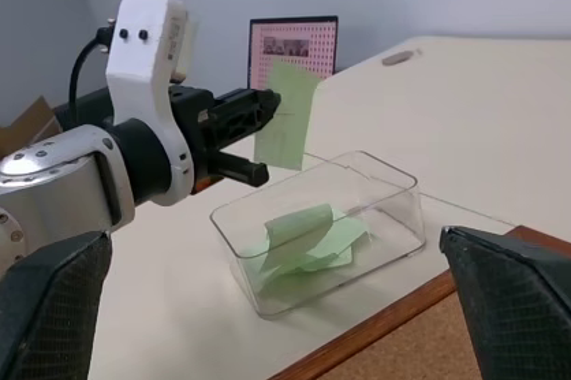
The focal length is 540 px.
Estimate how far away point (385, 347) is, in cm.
30.9
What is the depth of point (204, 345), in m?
0.370
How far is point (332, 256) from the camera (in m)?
0.401
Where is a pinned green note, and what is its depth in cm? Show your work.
Location: (279, 144)
Edge pixels: (275, 166), (296, 67)
Size in the image = sqrt((296 - 275)^2 + (166 - 67)^2) = 101 px
True size: about 7.1 cm
Depth = focal length * true size / size in the image = 540 * 7.1 / 101 = 38.0 cm
